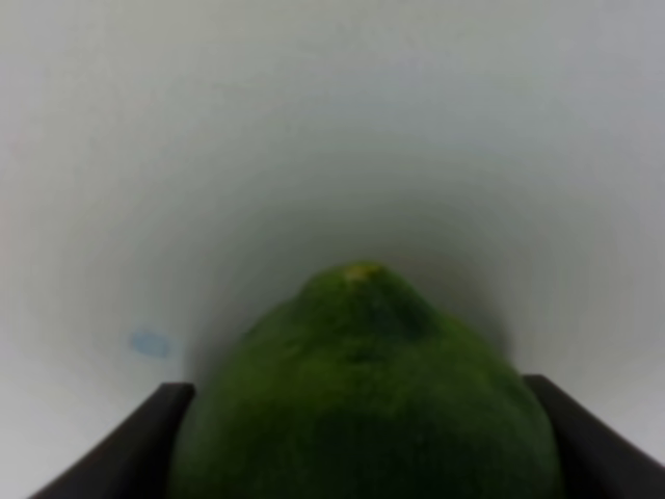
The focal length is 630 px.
Give the depth of the point at (606, 452) relative to the camera. Answer in a sentence. Answer: That's 3.7 in.
the depth at the point at (144, 242)? Answer in a sentence. Answer: It's 4.8 in away.
Need to know how much deeper the point at (457, 44) is than the point at (596, 477). Tell me briefly. Answer: Roughly 0.9 in.
Could you estimate how far the point at (125, 288) is from the camera? Answer in a sentence. Answer: That's 5.0 in.
what is distance between the point at (596, 477) and the point at (606, 452)
Answer in a sentence. Answer: My estimate is 0.2 in.
i need the depth for the point at (479, 332)
Tell me briefly. Answer: Depth: 5.3 in.
How far is the point at (447, 206) from where the picture was taken? Tell me briefly. Answer: About 4.9 in from the camera.
dist the point at (144, 242) to the point at (125, 288)? Tell me briefly. Answer: Roughly 0.4 in in a straight line.
